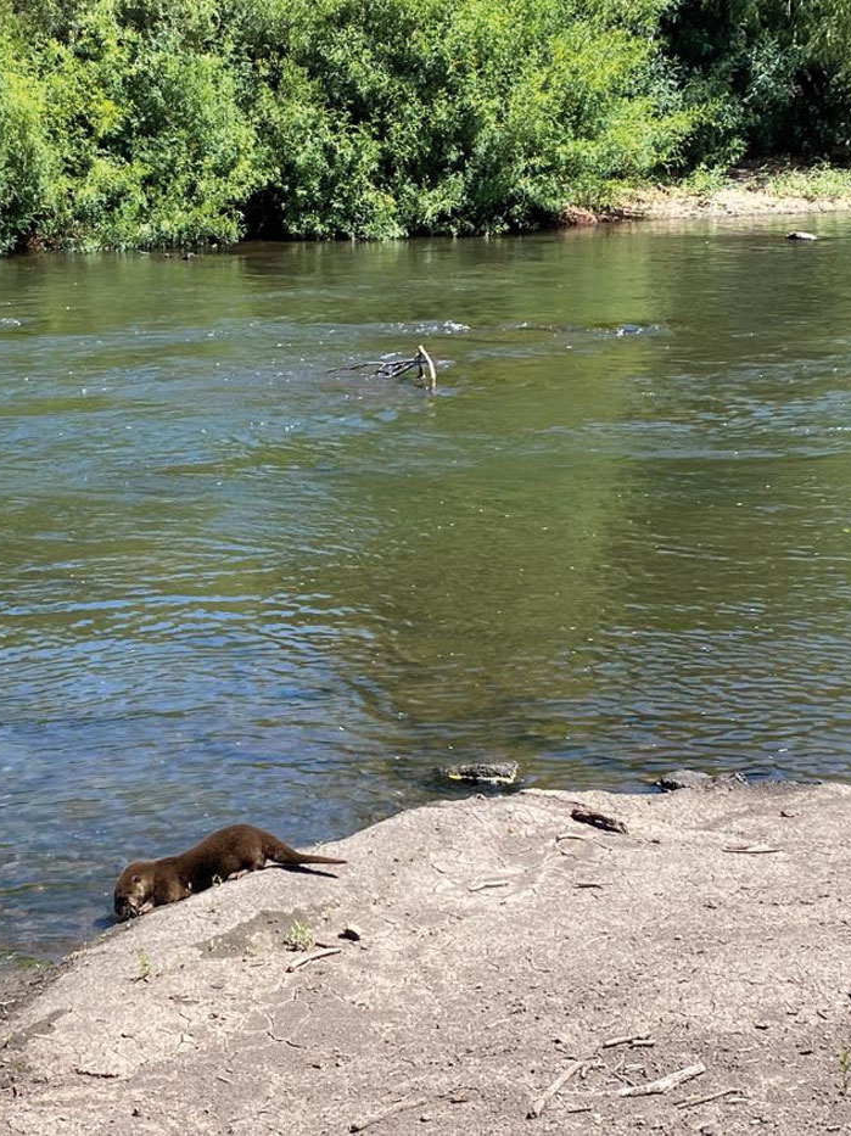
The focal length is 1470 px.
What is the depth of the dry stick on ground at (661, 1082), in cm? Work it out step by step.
Opposite edges: (618, 1097), (706, 1066)
Real size ~ 27.9 cm
Apparent size = sqrt((706 - 618)**2 + (1097 - 1066)**2) = 93 px
Distance = focal length * real size / apparent size = 1470 * 27.9 / 93 = 441.0 cm
